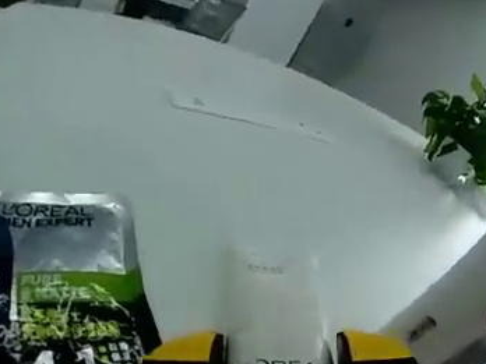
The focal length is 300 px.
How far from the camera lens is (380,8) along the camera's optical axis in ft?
8.308

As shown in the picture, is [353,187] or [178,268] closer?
[178,268]

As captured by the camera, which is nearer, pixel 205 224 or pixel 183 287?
pixel 183 287

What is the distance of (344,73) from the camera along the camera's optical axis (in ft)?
9.459

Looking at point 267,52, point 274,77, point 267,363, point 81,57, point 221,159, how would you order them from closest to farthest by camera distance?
point 267,363, point 221,159, point 81,57, point 274,77, point 267,52

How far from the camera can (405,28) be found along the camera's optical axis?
229.5 centimetres

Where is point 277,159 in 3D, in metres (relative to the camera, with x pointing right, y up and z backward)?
(0.040, 0.027, -0.348)

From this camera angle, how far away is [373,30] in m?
2.598

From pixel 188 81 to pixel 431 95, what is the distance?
0.778 metres

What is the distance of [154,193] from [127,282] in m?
0.084

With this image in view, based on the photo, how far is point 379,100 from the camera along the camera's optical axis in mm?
2526

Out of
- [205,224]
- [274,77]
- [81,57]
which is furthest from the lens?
[274,77]

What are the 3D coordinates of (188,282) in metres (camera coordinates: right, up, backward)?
(-0.033, -0.059, -0.167)

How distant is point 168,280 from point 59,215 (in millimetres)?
81

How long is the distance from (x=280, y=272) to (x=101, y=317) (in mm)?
93

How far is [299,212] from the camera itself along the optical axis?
277 mm

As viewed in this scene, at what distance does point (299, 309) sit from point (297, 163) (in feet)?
0.879

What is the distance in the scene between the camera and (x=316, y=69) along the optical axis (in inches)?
126.64

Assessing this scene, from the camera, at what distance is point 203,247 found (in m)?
0.195

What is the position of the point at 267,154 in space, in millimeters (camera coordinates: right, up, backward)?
(29, 33, -350)

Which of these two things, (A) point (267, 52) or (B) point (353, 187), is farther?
(A) point (267, 52)

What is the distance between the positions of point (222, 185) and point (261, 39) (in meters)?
2.712

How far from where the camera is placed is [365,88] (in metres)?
2.660
